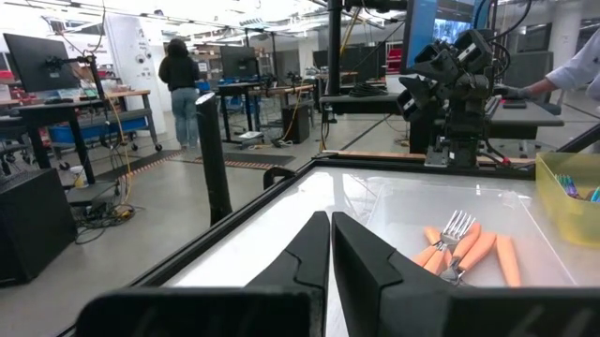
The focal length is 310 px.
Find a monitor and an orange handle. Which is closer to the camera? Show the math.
Monitor: at (42, 78), depth ≈ 254.4 cm
Orange handle: at (507, 256), depth ≈ 37.5 cm
Depths: 37.5 < 254.4
Closer to the camera: orange handle
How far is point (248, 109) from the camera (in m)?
5.360
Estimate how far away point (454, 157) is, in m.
0.702
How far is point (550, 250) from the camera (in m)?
0.389
